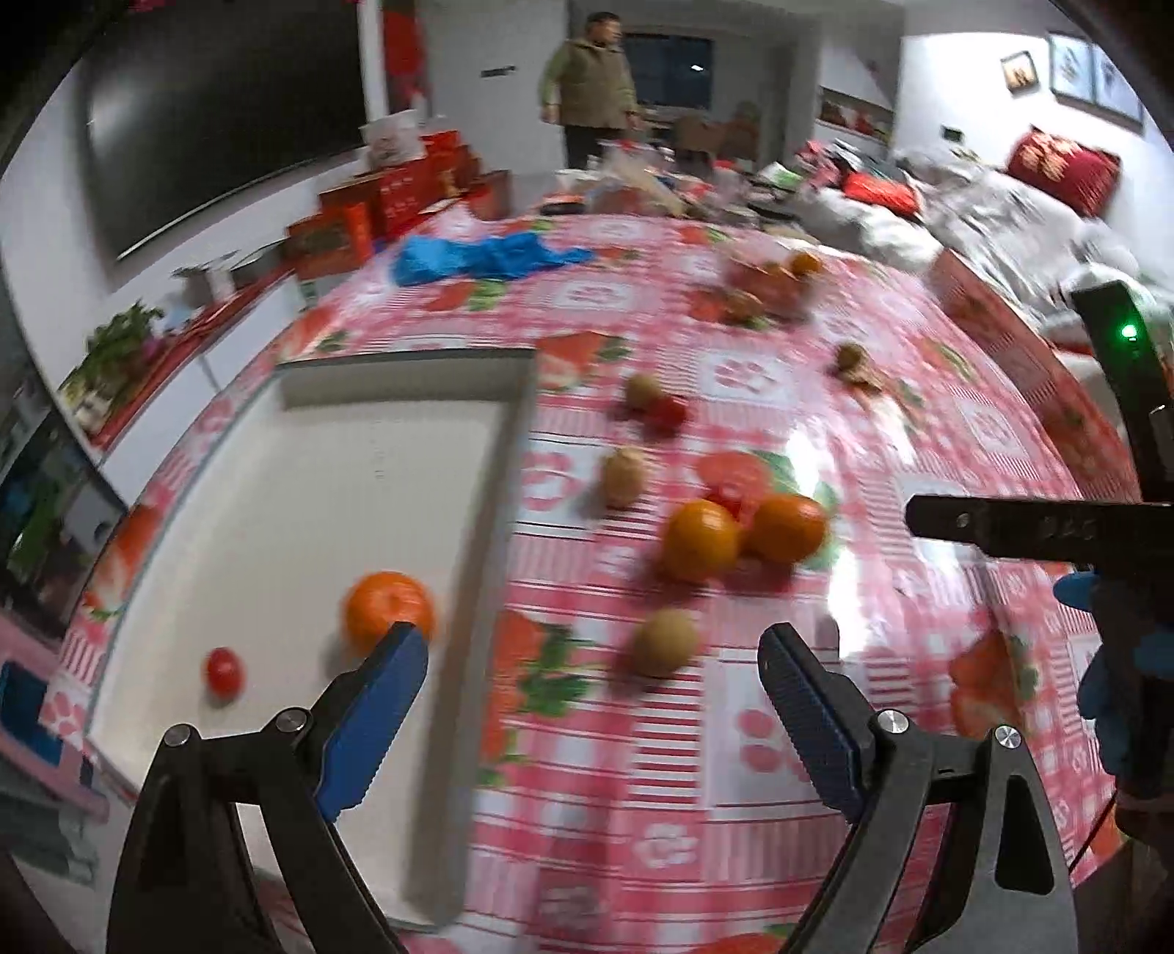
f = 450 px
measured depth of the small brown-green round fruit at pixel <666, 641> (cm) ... 16
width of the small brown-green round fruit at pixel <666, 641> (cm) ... 3
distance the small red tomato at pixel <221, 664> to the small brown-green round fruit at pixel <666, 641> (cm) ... 19
